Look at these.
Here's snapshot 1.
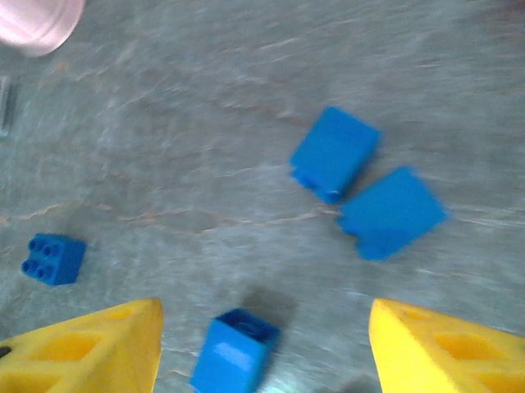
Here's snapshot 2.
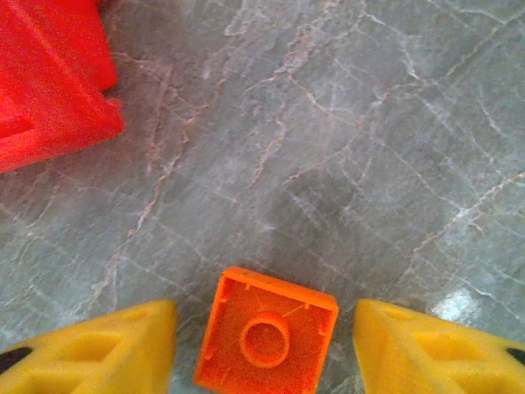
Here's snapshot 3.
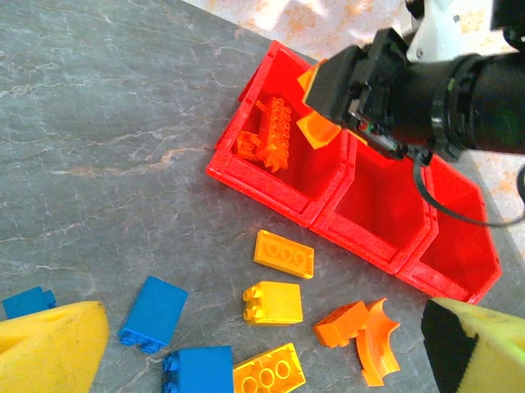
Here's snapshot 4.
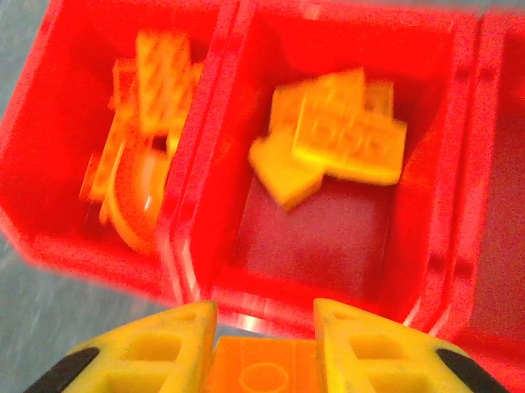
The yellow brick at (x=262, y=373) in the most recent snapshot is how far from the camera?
approx. 73 mm

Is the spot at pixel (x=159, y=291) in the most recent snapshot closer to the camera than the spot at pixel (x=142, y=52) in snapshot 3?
yes

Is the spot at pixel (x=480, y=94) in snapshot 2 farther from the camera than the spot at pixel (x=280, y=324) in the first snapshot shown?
no

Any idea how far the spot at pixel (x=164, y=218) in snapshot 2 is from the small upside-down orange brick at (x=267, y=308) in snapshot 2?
approx. 43 mm

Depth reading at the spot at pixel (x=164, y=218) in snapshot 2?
approx. 103 mm

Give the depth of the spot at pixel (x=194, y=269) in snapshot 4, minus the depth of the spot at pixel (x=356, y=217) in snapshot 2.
68 mm

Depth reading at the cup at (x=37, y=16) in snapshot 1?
approx. 268 mm

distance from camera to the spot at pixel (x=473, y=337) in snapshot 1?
approx. 70 mm

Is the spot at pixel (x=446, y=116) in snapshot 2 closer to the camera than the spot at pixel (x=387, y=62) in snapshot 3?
yes

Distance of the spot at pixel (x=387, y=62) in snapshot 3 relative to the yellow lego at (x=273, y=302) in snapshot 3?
approx. 202 mm

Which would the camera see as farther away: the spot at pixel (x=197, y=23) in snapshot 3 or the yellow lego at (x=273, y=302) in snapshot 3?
the spot at pixel (x=197, y=23) in snapshot 3

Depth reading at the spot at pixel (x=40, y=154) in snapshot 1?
approx. 281 mm

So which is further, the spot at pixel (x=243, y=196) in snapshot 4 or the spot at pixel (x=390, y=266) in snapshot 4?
the spot at pixel (x=243, y=196) in snapshot 4

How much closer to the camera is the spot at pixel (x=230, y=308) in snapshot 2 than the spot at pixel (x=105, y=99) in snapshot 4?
149 mm

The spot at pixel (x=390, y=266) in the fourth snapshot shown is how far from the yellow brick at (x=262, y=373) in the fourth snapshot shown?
approx. 131 mm

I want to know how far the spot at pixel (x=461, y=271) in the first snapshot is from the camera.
approx. 165 mm

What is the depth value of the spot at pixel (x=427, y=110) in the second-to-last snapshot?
approx. 202 mm

